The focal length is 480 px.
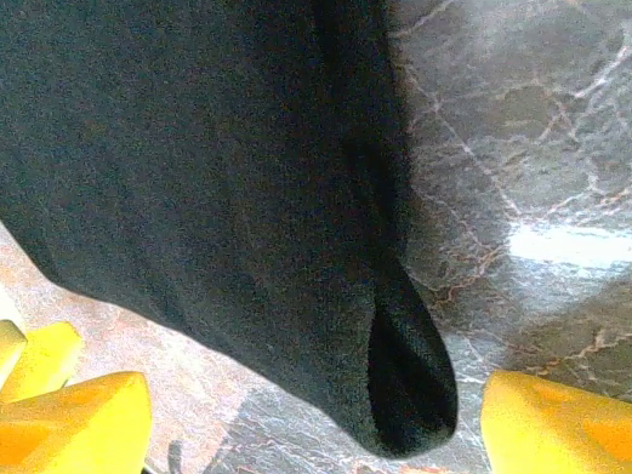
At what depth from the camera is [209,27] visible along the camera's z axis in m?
0.076

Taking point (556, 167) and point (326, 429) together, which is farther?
point (326, 429)

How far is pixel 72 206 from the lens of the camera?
165mm

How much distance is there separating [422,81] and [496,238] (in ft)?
0.097

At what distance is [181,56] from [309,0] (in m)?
0.031

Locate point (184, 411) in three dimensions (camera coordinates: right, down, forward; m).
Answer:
(-0.074, 0.098, 0.271)

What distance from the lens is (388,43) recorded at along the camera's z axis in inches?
2.99

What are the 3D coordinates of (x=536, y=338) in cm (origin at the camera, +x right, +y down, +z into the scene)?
(4.0, 1.8, 8.7)

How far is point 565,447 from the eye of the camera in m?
0.066

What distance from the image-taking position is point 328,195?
79mm

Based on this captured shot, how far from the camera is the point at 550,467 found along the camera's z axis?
0.070 meters

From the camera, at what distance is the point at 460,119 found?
7.5 cm

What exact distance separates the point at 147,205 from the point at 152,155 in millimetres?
18

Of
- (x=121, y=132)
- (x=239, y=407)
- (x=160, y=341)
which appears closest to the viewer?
(x=121, y=132)

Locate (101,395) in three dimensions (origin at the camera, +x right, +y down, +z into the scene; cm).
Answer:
(-3.6, 2.6, 8.0)

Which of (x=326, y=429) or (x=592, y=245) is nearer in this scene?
(x=592, y=245)

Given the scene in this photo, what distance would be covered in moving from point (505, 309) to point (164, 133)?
0.082m

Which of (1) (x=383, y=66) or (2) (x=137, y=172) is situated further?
(2) (x=137, y=172)

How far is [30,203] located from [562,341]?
194mm

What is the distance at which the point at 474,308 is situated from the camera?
0.305ft

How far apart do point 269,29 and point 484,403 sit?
0.080 m

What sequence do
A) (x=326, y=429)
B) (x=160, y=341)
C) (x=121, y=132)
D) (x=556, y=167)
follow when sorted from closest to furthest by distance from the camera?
(x=556, y=167), (x=121, y=132), (x=326, y=429), (x=160, y=341)

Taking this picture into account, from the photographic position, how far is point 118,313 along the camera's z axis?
0.860ft
